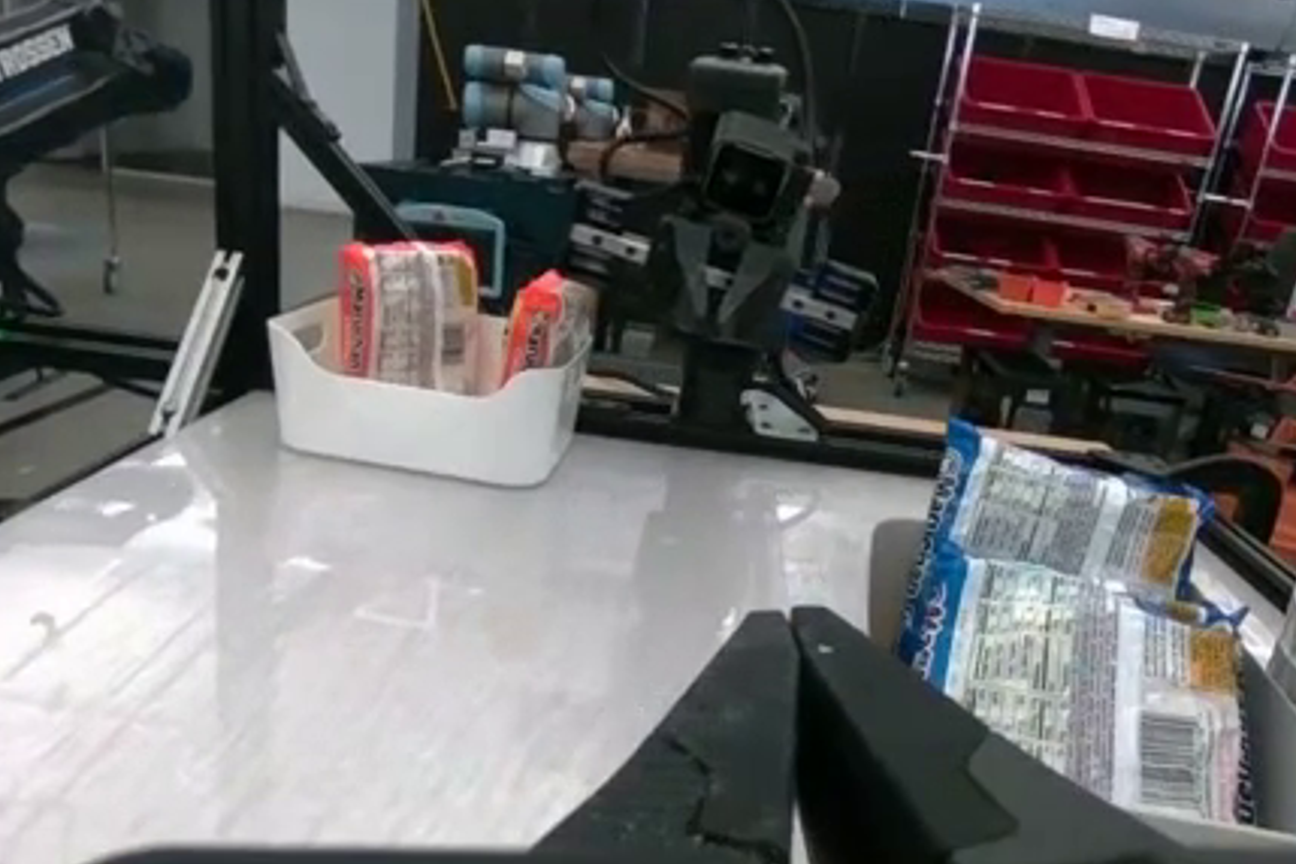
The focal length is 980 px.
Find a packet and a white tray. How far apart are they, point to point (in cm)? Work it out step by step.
Packet: at (1095, 681), depth ≈ 31.7 cm
White tray: at (490, 439), depth ≈ 61.3 cm
Gap in the image plane ≈ 27.1 cm
Depth gap = 61.3 − 31.7 = 29.6 cm
Distance = √(gap in the image plane² + depth gap²) = √(27.1² + 29.6²) = 40.1 cm
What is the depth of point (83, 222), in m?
4.289
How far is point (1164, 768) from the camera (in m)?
0.299
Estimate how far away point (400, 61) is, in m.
4.561
